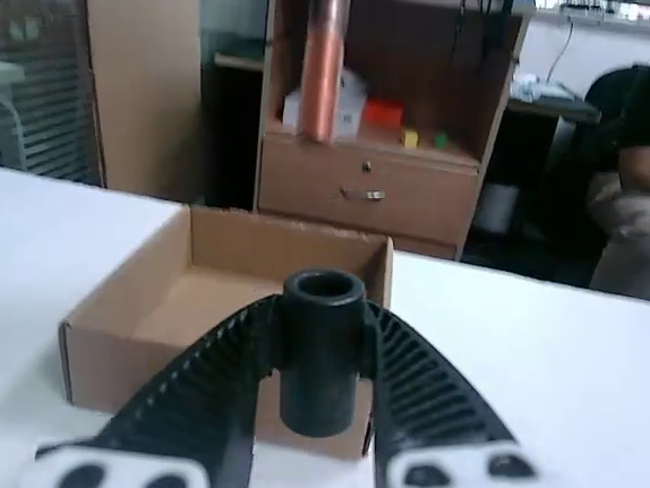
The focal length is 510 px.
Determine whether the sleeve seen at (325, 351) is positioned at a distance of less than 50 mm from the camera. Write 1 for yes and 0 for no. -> 0
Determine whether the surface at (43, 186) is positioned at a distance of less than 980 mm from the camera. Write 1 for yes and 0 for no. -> 1
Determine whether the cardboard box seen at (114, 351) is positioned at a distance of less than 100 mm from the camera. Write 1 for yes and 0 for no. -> 0
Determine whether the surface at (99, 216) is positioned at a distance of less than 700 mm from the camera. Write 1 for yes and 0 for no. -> 1
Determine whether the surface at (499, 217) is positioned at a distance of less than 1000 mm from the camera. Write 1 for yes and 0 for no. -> 0
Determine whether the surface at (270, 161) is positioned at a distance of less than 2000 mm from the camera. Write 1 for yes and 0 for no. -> 1
